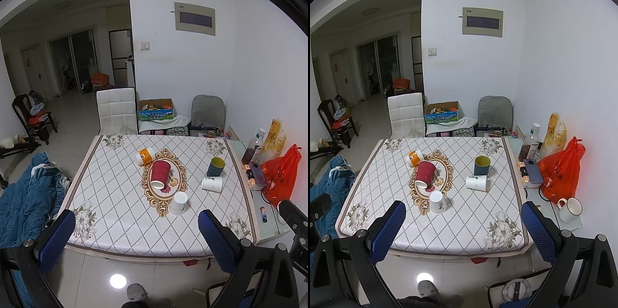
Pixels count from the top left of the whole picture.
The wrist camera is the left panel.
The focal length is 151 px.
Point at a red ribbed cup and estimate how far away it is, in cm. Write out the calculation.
Position in the image: (160, 173)
Opposite edges: (157, 189), (162, 160)
Size in pixels = √((162 - 157)² + (189 - 160)²) = 29 px
Physical size ≈ 13.4 cm
Depth = focal length · physical size / size in pixels = 151 · 13.4 / 29 = 69.8 cm
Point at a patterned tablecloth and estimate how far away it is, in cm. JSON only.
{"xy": [115, 221], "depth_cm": 58.3}
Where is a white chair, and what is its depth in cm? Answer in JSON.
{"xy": [116, 110], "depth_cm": 152.4}
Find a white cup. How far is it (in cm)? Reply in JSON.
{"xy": [178, 204], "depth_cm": 53.0}
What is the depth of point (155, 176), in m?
0.65
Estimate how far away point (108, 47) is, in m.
3.11
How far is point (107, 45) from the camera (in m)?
3.08
